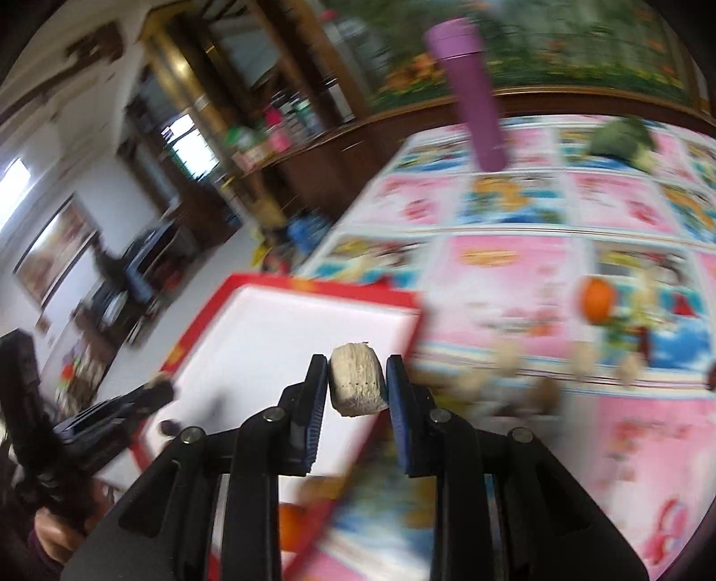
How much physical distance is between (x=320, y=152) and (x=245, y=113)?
0.979m

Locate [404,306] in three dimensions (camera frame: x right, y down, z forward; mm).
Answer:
(39, 9, 216)

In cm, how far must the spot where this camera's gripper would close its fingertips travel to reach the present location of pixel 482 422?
8.8

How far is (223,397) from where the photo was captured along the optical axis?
234mm

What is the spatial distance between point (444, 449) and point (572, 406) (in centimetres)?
12.5

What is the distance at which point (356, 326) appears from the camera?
235 mm

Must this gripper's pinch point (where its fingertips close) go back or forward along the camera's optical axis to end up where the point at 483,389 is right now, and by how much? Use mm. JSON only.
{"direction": "forward", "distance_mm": 28}

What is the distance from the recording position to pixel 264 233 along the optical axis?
7.513ft

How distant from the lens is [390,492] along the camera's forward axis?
13.5 centimetres

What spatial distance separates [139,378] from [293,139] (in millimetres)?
2565

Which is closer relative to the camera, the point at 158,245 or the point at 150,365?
the point at 150,365

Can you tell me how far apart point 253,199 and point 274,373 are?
2116 mm

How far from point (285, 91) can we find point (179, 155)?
2.340 meters

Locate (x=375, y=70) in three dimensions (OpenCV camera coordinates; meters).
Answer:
(0.103, -1.121, 1.036)

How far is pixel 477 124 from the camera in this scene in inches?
11.41

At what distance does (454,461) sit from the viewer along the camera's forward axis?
5.7cm

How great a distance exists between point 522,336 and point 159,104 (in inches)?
197.72

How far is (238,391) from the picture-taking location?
0.761 feet

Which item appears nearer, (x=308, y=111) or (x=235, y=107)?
(x=308, y=111)

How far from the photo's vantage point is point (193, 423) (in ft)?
0.733

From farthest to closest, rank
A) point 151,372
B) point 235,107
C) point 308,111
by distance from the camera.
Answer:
1. point 151,372
2. point 235,107
3. point 308,111

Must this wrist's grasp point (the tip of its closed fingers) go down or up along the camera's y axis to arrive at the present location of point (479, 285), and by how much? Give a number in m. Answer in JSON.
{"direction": "up", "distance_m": 0.045}

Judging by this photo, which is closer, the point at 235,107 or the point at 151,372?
the point at 235,107

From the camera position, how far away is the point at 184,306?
8.582ft

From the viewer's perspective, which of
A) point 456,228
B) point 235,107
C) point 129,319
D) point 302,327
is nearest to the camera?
point 302,327

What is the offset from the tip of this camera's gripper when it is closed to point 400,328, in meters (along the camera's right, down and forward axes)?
(0.035, -0.010, 0.086)

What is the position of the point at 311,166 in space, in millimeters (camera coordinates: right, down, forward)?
(-243, -729, 1436)
